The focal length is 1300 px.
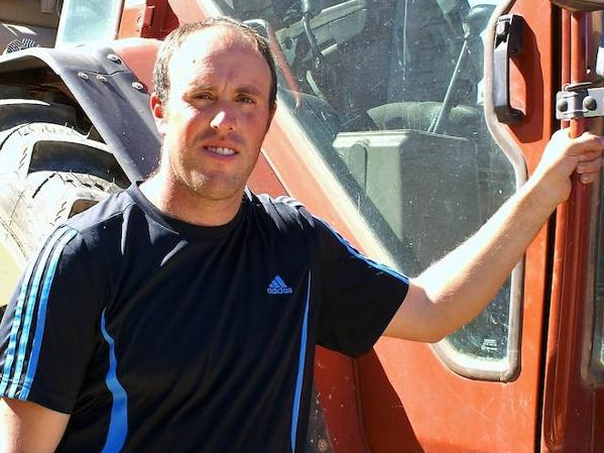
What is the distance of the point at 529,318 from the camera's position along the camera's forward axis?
2.36 meters

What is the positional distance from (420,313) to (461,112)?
0.46 metres

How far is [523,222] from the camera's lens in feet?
7.27

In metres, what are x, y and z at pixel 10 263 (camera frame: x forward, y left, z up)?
(3.24, 0.73, -0.09)

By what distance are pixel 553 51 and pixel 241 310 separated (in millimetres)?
790

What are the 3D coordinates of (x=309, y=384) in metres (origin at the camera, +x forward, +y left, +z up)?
(2.09, -0.01, -0.25)

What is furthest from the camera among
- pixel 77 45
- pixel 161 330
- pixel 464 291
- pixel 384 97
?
pixel 77 45

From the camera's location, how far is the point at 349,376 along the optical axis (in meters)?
2.63

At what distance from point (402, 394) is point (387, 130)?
524 millimetres

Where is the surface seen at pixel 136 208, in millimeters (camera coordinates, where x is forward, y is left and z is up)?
(1943, 248, 27)

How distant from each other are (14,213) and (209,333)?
3.11ft

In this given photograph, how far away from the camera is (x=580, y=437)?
234cm

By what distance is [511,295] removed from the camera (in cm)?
239

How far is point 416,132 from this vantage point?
8.44ft

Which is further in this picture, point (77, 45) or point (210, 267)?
point (77, 45)

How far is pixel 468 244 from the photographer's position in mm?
2270

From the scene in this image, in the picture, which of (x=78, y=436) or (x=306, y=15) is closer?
(x=78, y=436)

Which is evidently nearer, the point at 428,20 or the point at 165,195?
the point at 165,195

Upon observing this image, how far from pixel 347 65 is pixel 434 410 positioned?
73 centimetres

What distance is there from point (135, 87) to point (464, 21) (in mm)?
757

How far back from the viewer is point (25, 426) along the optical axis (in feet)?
5.84

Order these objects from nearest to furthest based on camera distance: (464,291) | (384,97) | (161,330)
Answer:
(161,330)
(464,291)
(384,97)

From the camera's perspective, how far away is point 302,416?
2076 mm
